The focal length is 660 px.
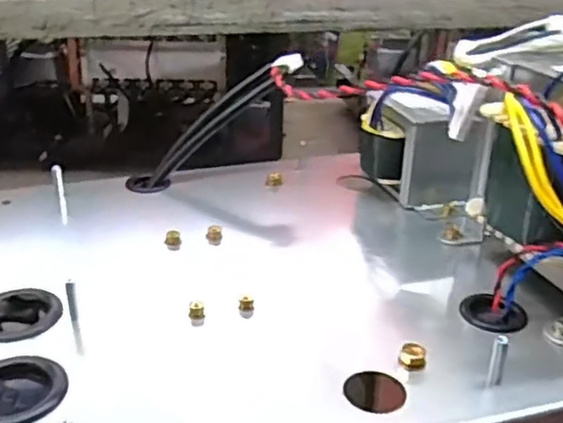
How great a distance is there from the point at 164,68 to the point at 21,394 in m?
1.02

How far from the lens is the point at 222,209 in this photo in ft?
1.42

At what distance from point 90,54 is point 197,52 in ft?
0.66

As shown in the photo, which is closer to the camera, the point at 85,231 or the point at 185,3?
the point at 85,231

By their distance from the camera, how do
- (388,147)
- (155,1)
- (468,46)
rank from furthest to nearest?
(155,1) → (388,147) → (468,46)

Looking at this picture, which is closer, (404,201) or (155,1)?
(404,201)

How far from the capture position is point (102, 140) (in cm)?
126.7

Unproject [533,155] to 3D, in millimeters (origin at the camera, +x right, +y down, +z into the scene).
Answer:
(99, -22, 268)

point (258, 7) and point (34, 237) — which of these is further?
point (258, 7)

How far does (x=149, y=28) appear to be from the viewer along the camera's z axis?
2.152ft

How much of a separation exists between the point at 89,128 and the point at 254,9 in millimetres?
708

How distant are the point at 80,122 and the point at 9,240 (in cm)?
94.5

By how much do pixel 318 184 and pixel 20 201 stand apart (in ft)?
0.63

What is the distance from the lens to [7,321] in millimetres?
301

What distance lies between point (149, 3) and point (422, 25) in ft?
0.91

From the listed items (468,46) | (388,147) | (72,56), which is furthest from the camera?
(72,56)

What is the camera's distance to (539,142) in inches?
10.68

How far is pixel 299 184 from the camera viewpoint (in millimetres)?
446

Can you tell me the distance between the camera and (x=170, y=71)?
1.22 m

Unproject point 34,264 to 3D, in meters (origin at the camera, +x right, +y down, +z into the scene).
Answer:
(-0.137, 0.029, 0.361)

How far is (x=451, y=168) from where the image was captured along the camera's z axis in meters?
0.42

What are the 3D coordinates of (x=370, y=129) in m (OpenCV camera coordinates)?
(0.055, -0.052, 0.419)

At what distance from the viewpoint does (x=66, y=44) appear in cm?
123.2
